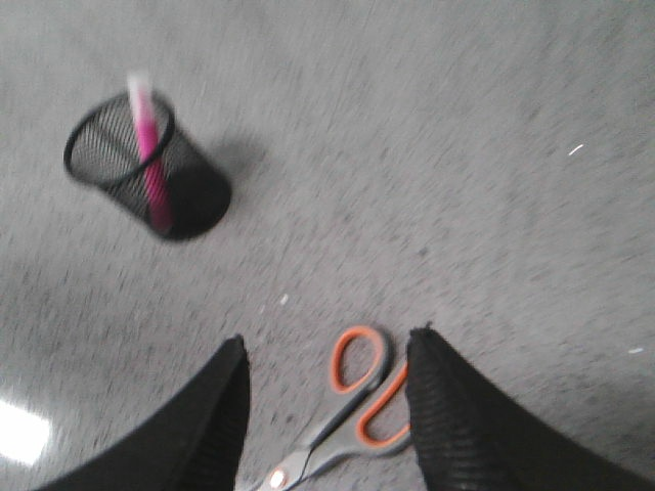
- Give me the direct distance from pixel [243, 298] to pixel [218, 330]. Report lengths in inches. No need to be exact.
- Close to 1in.
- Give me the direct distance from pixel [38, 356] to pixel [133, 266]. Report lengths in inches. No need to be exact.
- Close to 4in.
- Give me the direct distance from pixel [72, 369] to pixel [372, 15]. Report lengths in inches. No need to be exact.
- Close to 16in.
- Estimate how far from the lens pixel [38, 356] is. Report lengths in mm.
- The depth is 401mm.
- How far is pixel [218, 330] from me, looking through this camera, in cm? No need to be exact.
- 36cm or so.
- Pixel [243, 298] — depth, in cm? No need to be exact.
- About 37cm.
